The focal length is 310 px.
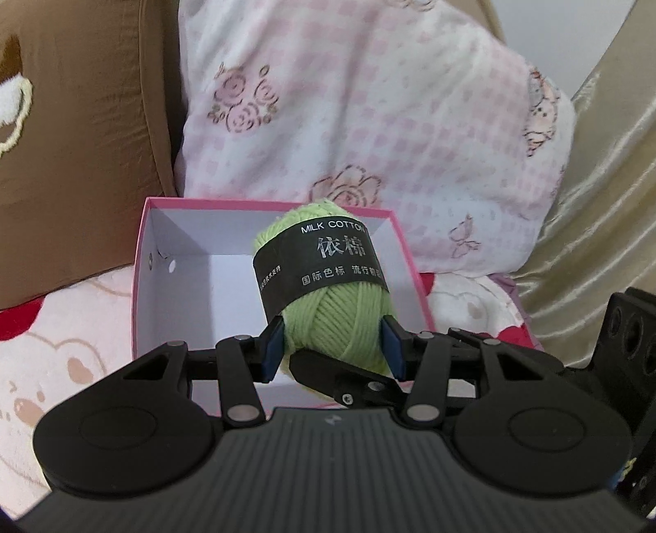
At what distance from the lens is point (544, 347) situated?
0.715 meters

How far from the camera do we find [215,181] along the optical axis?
30.9cm

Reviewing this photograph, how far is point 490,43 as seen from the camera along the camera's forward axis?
286 millimetres

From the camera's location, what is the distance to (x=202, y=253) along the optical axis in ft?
1.170

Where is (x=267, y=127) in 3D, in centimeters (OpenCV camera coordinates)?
(-6.3, -12.4, 28.1)

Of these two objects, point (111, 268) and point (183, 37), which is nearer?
point (183, 37)

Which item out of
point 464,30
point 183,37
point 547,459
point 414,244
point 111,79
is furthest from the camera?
point 414,244

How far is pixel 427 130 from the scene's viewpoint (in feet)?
1.101

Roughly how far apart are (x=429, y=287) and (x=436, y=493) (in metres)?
0.464

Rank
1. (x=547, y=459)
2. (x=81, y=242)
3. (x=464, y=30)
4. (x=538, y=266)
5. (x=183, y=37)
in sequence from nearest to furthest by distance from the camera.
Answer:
(x=547, y=459) → (x=183, y=37) → (x=81, y=242) → (x=464, y=30) → (x=538, y=266)

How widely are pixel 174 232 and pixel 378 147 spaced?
250mm

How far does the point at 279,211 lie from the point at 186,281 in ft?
0.472

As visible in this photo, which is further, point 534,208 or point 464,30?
point 534,208

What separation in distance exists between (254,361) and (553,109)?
0.546m

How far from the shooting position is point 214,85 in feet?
0.798

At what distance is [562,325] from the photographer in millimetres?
664

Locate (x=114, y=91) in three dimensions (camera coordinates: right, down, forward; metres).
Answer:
(-0.189, -0.142, 0.189)

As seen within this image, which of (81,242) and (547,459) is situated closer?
(547,459)

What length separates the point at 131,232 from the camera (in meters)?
0.285

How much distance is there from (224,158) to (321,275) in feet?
0.700

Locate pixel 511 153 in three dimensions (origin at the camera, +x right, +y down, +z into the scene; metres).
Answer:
(0.270, -0.150, 0.385)

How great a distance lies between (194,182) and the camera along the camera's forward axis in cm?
31.4

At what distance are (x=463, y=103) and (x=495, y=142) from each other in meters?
0.090
